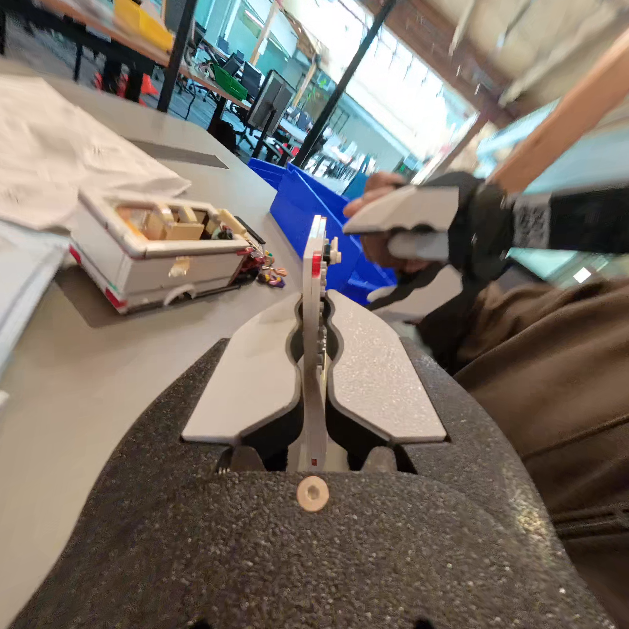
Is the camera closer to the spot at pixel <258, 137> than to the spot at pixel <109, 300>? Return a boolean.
false

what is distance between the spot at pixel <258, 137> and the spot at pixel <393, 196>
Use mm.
~4525 mm

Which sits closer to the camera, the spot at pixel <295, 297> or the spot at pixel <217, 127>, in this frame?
the spot at pixel <295, 297>

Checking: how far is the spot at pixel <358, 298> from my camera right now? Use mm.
~475 mm

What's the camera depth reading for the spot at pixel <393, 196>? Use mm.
~168 mm

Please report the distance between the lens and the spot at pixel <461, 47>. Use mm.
~4345 mm

